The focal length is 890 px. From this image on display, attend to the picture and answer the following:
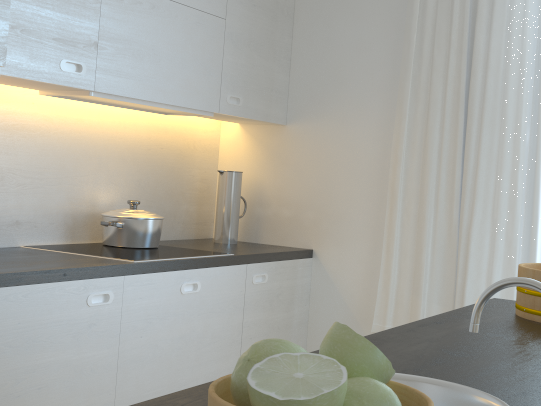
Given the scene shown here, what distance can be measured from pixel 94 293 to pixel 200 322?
2.14 ft

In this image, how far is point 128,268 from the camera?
10.3 ft

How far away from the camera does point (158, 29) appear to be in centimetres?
348

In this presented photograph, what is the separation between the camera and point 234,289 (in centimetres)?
373

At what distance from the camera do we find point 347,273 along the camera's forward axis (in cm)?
422

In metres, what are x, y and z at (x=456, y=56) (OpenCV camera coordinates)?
(0.83, -0.65, 3.89)

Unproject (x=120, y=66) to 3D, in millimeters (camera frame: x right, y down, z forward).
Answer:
(-559, -510, 3308)

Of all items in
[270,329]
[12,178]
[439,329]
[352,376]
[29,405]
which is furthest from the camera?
[270,329]

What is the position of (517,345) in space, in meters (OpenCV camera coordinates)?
(0.55, 0.32, 1.97)

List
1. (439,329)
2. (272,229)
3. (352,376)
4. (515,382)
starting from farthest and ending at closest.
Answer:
1. (272,229)
2. (439,329)
3. (515,382)
4. (352,376)

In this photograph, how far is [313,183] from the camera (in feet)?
14.2

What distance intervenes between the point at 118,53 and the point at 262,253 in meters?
1.12

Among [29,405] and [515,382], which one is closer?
[515,382]

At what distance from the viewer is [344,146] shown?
4.24m

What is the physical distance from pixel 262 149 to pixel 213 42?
0.81 m

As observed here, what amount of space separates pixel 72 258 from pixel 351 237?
59.1 inches

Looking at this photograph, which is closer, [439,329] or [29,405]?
[439,329]

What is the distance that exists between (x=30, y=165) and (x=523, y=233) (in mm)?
2052

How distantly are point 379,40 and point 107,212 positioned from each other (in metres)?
1.50

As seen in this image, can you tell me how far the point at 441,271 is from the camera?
3.90m

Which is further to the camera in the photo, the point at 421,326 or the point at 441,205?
the point at 441,205

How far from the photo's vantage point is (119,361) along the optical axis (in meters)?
3.13

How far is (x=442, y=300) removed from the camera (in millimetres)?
3896
